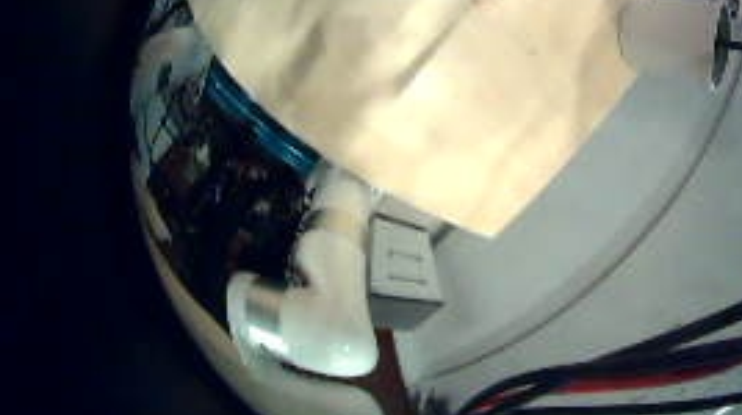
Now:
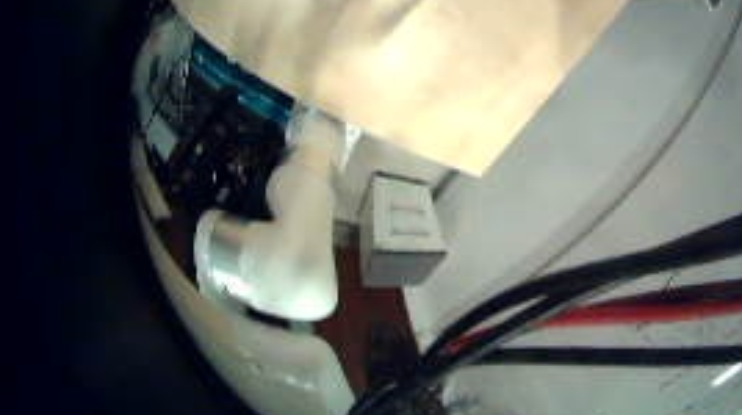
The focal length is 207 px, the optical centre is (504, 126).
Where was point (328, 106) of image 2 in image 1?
[357, 168]
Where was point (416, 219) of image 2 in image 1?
[415, 266]
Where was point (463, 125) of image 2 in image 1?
[483, 194]
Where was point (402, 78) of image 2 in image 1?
[434, 152]
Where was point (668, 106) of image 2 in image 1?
[669, 168]
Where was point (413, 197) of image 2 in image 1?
[413, 243]
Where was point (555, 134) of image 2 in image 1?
[559, 192]
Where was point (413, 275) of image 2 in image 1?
[409, 320]
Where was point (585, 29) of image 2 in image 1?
[598, 107]
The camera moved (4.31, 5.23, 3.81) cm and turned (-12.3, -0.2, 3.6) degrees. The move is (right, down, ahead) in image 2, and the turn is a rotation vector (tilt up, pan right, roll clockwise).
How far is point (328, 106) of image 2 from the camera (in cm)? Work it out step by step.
Match in image 1: (357, 168)
Lens distortion: too large to triangulate
Depth by eye ≈ 26.7 cm
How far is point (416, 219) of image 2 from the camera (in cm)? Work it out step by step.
Match in image 1: (415, 266)
Lens distortion: too large to triangulate
Depth by eye ≈ 104.3 cm
